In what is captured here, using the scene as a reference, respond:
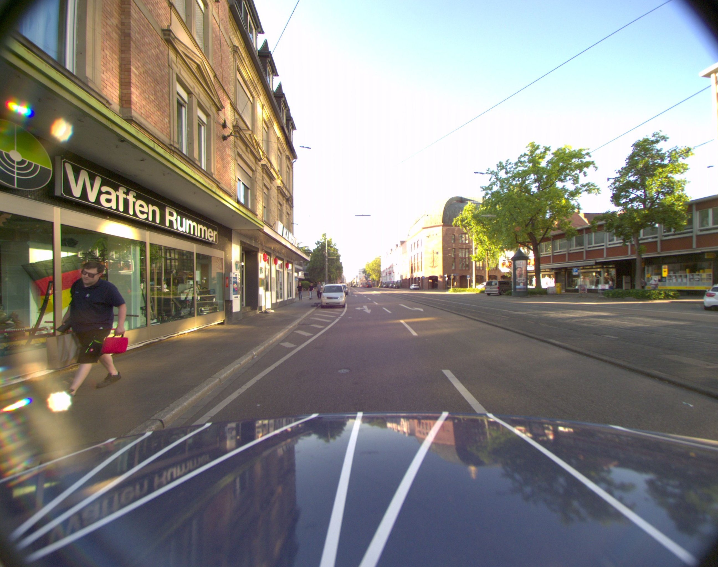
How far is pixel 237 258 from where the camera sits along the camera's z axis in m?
10.6

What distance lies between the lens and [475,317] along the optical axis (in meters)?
10.8

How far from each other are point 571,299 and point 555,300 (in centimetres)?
149

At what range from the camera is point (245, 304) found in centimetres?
1282

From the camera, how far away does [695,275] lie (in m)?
22.3

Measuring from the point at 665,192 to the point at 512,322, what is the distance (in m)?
23.0

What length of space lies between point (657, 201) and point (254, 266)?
32.3 meters

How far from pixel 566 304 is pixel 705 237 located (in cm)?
1362

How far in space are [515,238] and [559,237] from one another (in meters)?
5.97

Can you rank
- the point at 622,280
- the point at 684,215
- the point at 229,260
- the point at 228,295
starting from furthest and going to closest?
1. the point at 622,280
2. the point at 684,215
3. the point at 229,260
4. the point at 228,295

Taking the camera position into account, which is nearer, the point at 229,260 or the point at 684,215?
the point at 229,260

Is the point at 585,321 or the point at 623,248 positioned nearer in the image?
the point at 585,321

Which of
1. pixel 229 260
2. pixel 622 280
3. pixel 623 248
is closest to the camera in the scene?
pixel 229 260

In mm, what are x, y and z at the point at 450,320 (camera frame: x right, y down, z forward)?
(3765, 1443, 10543)

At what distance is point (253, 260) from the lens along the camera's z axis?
42.1 ft

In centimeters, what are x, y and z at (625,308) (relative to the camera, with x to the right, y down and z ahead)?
(1708, 140, 1628)

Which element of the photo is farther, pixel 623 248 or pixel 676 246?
pixel 623 248

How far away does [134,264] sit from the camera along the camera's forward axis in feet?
18.7

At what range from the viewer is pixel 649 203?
21.5 meters

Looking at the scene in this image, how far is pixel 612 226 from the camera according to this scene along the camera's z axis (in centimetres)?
2313

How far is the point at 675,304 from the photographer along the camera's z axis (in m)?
17.7

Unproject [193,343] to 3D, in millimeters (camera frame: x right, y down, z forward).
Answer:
(-4601, 1582, 6962)

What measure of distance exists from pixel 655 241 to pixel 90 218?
37372 millimetres
